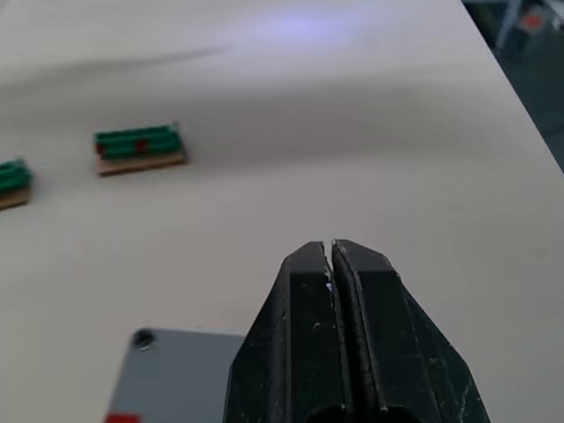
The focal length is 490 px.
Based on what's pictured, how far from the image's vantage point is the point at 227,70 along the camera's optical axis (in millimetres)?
345

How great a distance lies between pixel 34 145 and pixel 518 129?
0.30 metres

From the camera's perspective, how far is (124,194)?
0.27 m

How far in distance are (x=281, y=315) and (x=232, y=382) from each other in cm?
1.2

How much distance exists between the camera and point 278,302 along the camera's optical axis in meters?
0.07

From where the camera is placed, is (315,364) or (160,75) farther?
(160,75)

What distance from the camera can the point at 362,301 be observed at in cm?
7.1

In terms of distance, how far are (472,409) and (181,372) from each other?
4.14 inches

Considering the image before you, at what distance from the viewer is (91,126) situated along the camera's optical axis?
30.7 cm

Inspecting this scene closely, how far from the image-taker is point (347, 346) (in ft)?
0.23

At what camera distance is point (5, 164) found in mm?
262

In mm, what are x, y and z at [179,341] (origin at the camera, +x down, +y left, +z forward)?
(41, 32, 154)

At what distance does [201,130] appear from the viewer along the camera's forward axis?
1.001 ft

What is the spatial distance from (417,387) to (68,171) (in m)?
0.27

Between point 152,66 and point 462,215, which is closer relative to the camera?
point 462,215

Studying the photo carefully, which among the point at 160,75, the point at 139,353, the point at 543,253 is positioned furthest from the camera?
the point at 160,75

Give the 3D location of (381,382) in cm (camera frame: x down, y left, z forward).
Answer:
(2.1, -1.2, 6.0)

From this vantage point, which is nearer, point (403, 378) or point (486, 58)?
point (403, 378)

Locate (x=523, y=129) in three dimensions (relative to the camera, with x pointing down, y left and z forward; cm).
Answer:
(-5.3, -15.4, 31.2)

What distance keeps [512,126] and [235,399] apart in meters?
0.31

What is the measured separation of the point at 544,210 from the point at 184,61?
0.25m

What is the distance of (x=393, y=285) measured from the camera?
0.244 ft

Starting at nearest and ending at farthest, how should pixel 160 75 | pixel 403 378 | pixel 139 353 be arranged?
pixel 403 378
pixel 139 353
pixel 160 75
